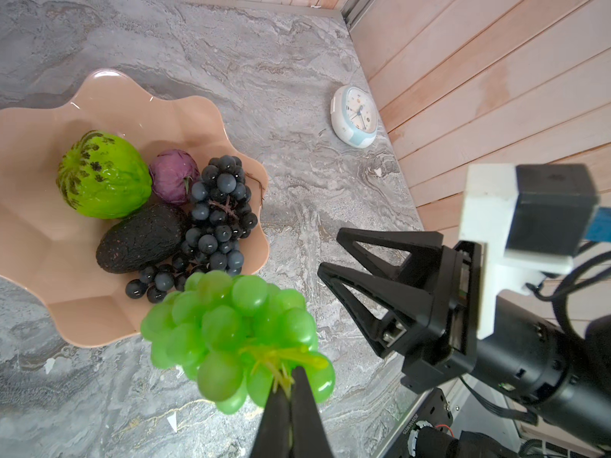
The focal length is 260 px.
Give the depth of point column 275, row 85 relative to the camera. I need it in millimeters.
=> 434 mm
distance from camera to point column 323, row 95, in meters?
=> 0.493 m
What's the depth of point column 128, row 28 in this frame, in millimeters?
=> 322 mm
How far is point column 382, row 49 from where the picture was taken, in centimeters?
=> 60.4 cm
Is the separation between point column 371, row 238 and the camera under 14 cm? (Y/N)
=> N
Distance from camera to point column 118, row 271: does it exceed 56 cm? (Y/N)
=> N
